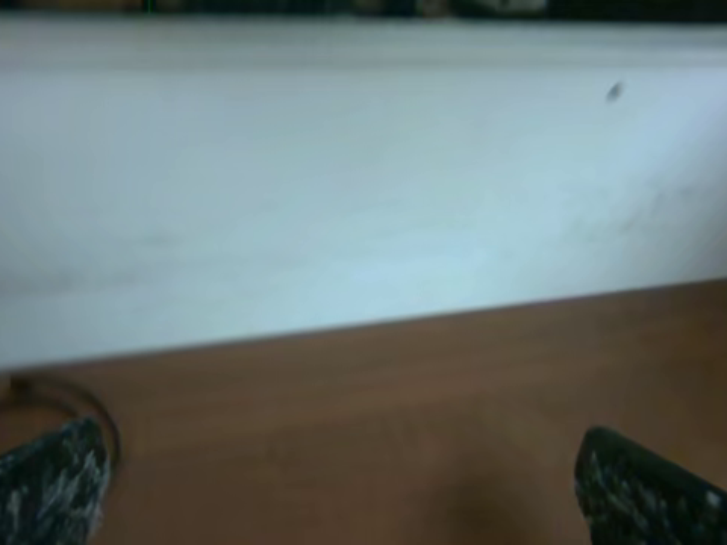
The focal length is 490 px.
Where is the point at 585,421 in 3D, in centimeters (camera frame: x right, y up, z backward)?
(27.7, -18.6, -61.6)

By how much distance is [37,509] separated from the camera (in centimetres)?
7.2

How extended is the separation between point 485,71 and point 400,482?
45.2 cm

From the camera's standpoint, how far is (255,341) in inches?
26.46

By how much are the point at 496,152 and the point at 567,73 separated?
4.45 inches

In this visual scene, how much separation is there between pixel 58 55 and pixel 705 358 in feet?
2.903

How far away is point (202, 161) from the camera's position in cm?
50.7

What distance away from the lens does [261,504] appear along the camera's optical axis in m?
0.495

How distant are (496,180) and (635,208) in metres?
0.253

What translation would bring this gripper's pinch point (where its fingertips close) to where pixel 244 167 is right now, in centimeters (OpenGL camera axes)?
(-12.4, 14.7, -42.8)

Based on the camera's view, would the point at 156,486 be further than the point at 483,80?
No

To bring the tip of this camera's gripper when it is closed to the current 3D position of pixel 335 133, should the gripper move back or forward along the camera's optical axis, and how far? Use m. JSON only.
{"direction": "forward", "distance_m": 0.433}

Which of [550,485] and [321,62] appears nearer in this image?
[321,62]

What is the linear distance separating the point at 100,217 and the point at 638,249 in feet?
2.505

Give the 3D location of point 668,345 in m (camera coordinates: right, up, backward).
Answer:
(0.456, -0.110, -0.740)

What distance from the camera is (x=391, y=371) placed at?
65.3 cm

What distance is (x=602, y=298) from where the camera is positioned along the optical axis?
32.12 inches

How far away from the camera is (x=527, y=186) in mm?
643

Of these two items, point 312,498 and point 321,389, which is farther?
point 321,389

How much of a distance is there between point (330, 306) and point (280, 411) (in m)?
0.161

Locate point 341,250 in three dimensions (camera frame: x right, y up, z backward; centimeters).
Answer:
(-2.8, 2.8, -62.5)

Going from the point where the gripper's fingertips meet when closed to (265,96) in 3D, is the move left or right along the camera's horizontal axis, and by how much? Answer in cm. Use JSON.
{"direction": "left", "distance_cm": 9.4}

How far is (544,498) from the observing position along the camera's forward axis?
530 millimetres

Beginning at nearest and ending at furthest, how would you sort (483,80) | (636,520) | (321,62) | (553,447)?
(636,520), (321,62), (483,80), (553,447)

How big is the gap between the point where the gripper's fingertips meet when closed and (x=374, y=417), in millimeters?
518

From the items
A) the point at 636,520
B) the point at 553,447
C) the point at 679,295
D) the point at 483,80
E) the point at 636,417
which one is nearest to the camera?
the point at 636,520

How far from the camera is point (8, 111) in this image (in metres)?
0.434
